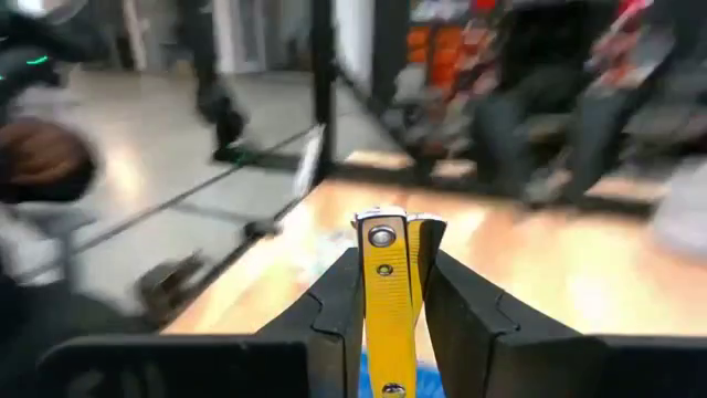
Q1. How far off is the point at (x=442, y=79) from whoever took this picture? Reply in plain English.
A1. The camera is 7.6 ft from the point at (x=442, y=79).

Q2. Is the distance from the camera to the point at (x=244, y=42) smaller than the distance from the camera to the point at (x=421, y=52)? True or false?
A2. False.

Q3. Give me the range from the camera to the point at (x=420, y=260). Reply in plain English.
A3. It's about 0.3 ft away.

